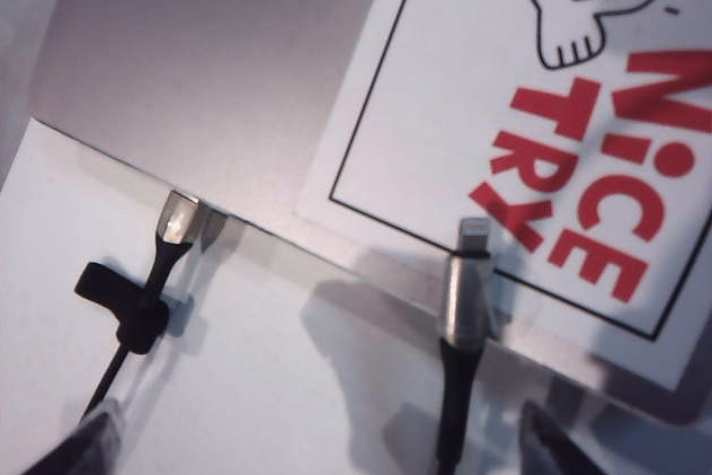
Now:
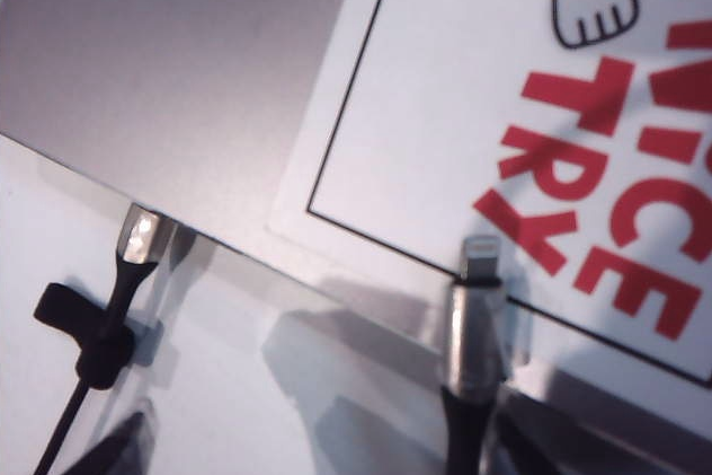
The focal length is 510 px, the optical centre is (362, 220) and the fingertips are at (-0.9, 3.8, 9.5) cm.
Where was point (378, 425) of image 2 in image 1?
[387, 386]
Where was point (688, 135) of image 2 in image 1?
[641, 141]
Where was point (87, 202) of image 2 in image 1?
[124, 191]
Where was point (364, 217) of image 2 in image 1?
[378, 204]
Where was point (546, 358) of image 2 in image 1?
[525, 318]
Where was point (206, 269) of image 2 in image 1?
[234, 250]
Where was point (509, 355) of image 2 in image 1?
[496, 317]
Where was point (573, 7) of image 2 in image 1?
[554, 36]
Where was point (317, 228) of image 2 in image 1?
[337, 213]
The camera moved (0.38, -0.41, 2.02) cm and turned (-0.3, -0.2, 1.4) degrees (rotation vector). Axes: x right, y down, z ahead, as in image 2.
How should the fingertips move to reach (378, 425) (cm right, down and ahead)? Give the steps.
Same point in image 1: (387, 386)
Lens distortion: small
Without the rotation = (387, 386) rotated by (0.3, 0.2, -1.4) degrees = (393, 382)
Parallax in y = 382 - 425 = -43 px
Pixels from centre = 382 - 220 = 162 px
Depth = (focal length * move down - pixels from centre * move ahead) / parallax = (510 * (-0.41) - 162 * 2.02) / (-43) = (-209.1 - 327.24) / (-43) = -536.34 / (-43) = 12.5 cm
Right of the camera = (x - centre x) * depth / focal length = (378 - 362) * 12.5 / 510 = 0.4 cm
Down from the camera = (y - centre y) * depth / focal length = (425 - 220) * 12.5 / 510 = 5.0 cm
From the fingertips = (right, down, depth) - fingertips = (0.4, 5.0, 12.5) - (-0.9, 3.8, 9.5) = (1.3, 1.2, 3.0) cm
Is that point where the fingertips would close? no
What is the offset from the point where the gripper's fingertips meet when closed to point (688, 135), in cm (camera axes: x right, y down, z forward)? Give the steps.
Same point in image 1: (641, 141)
Lens distortion: small
Without the rotation = (641, 141) rotated by (0.3, 0.2, -1.4) degrees = (642, 131)
Parallax in x = 642 - 688 = -46 px
Pixels from centre = 642 - 362 = 280 px
Depth = (focal length * move right - pixels from centre * move ahead) / parallax = (510 * 0.38 - 280 * 2.02) / (-46) = (193.8 - 565.6) / (-46) = -371.8 / (-46) = 8.1 cm
Right of the camera = (x - centre x) * depth / focal length = (688 - 362) * 8.1 / 510 = 5.2 cm
Down from the camera = (y - centre y) * depth / focal length = (135 - 220) * 8.1 / 510 = -1.4 cm
From the fingertips = (right, down, depth) - fingertips = (5.2, -1.4, 8.1) - (-0.9, 3.8, 9.5) = (6.1, -5.2, -1.4) cm
Is that point where the fingertips would close? no
